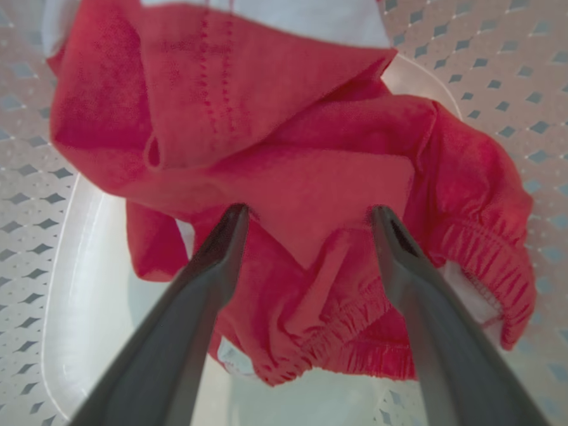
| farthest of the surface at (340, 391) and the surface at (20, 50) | The surface at (340, 391). |
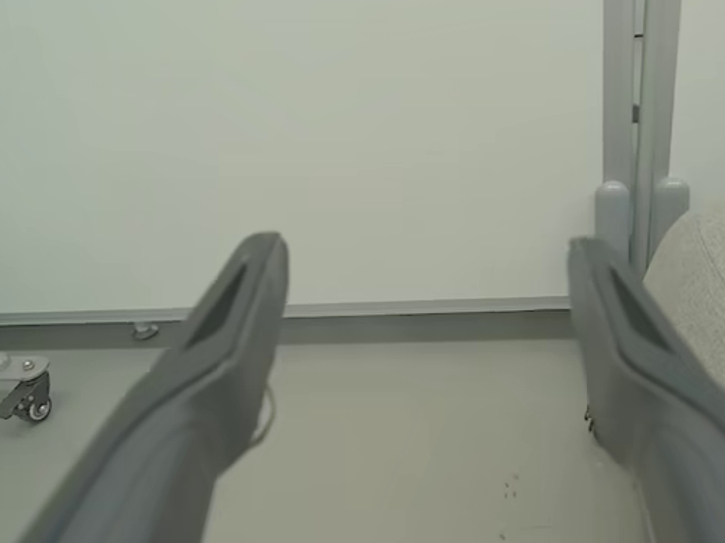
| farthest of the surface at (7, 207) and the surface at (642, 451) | The surface at (7, 207). |
